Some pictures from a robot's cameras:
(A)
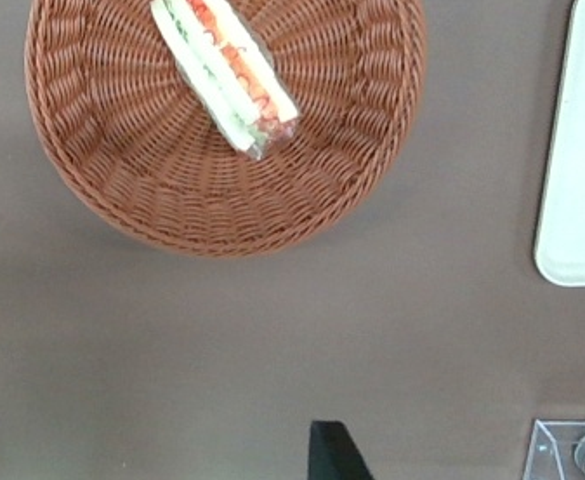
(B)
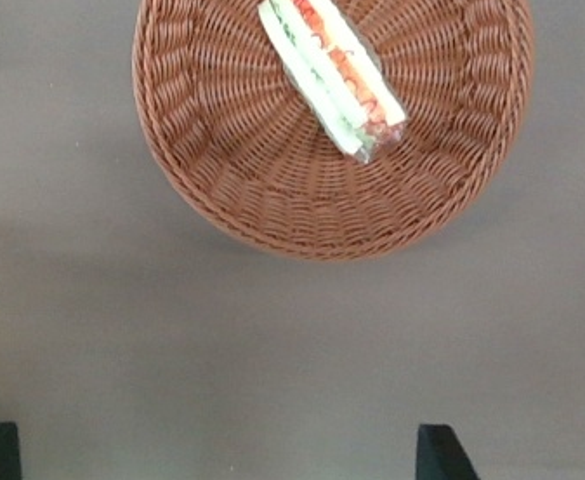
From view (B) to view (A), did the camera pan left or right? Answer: right
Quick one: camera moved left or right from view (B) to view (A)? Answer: right
